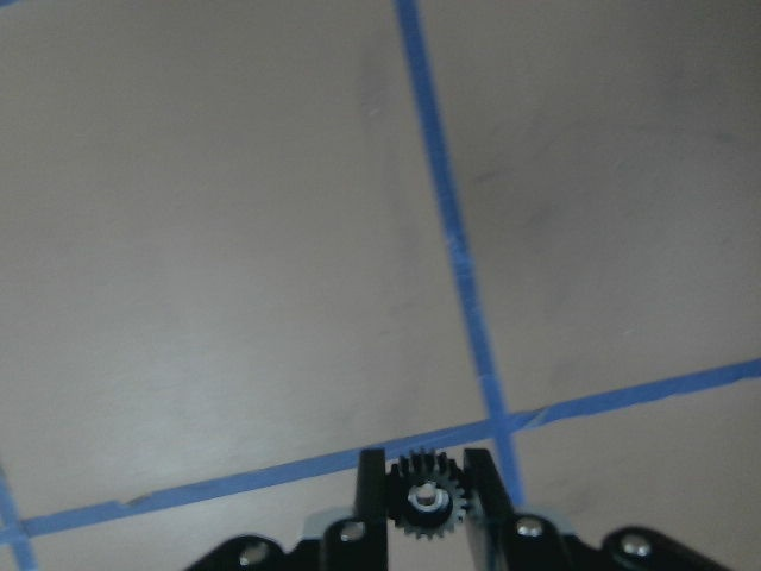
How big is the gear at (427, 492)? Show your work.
Physical size ~ 2.2 cm
Endpoints: (426, 452), (429, 538)
Size in pixels = sqrt((429 - 426)**2 + (538 - 452)**2) = 86 px
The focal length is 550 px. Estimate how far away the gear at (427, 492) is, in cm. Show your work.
Distance from the camera = focal length * physical size / size in pixels = 550 * 2.2 / 86 = 14.1 cm
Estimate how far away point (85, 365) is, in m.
0.258
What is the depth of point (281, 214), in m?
0.251
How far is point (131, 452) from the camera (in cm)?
26.6
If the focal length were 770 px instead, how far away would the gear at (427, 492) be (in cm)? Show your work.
Distance from the camera = focal length * physical size / size in pixels = 770 * 2.2 / 86 = 19.7 cm
